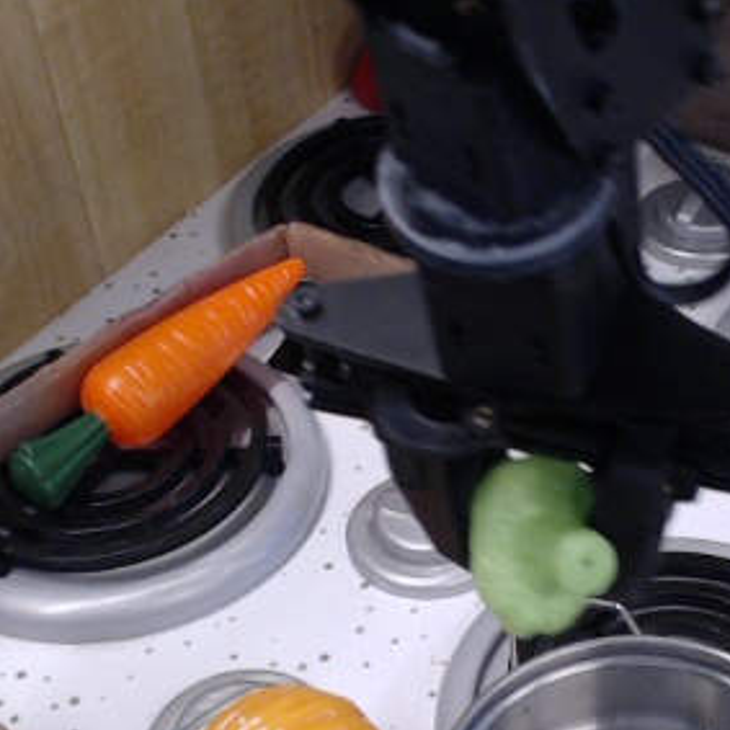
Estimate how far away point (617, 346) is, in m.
0.299
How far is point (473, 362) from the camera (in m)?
0.292
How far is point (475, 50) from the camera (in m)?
0.230
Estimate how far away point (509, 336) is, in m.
0.282
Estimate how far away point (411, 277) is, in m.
0.314
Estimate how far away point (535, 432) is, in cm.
31.5
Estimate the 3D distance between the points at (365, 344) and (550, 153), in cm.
7.1
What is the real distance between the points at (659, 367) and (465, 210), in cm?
5.5
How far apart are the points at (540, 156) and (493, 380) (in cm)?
5.7
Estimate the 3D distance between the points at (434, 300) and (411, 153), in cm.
3.1
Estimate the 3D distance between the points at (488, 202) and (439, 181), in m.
0.011
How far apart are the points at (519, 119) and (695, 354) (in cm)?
7.2
